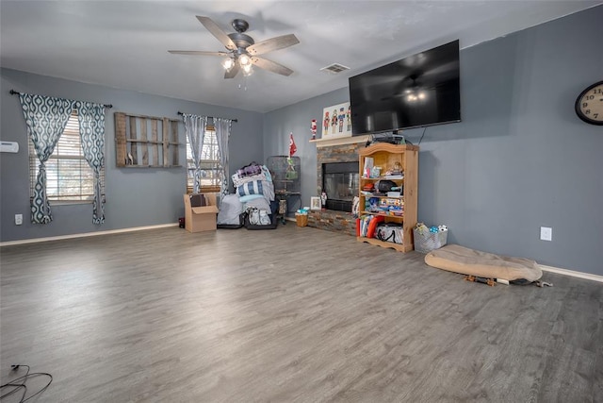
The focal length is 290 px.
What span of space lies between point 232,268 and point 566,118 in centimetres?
369

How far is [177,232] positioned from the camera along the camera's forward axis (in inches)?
202

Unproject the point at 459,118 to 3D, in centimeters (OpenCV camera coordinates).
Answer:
(179, -94, 326)

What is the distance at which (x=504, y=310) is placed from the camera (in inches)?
84.2

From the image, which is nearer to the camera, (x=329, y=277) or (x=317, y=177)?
(x=329, y=277)

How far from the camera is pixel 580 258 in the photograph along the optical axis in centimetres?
278

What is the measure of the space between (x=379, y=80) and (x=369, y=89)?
7.4 inches

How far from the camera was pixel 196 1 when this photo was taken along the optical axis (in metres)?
2.50

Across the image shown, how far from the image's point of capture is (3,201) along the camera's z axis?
4.18 metres

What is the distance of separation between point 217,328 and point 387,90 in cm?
351

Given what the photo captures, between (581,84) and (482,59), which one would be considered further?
(482,59)

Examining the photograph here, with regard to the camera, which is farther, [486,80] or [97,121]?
[97,121]

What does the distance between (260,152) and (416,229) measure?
4.42m

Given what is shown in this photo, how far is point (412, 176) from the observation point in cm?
391

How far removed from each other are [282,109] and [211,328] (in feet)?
17.9

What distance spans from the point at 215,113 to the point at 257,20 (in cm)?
368

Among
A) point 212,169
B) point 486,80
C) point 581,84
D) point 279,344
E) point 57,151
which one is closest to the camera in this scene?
point 279,344

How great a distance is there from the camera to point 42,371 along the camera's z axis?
147cm

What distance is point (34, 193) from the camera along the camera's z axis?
4375 millimetres

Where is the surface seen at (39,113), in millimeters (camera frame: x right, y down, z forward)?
(-3971, -1326, 4363)

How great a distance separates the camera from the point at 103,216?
4.96 metres

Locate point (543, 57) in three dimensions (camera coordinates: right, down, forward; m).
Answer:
(2.46, -1.47, 2.94)

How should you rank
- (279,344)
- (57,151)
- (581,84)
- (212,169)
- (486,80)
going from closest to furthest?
(279,344) → (581,84) → (486,80) → (57,151) → (212,169)
